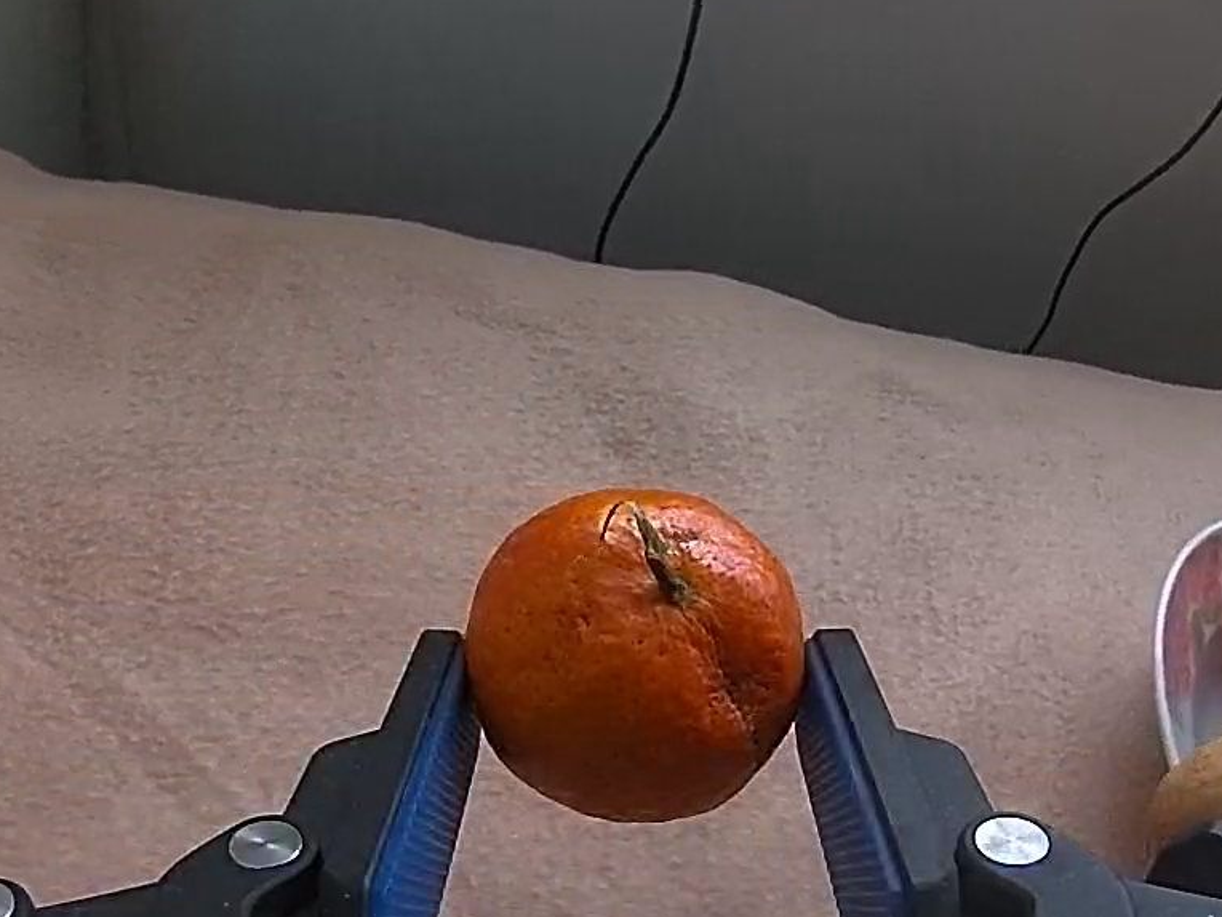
Determine the physical width of the big round orange at pixel (635, 628). Measure in millimetres. A rough figure will do. Return JSON.
=> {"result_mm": 38}
What's the distance to the big round orange at pixel (635, 628) from the camera position (millimetres)? A rough figure will do. Return JSON.
=> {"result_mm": 102}
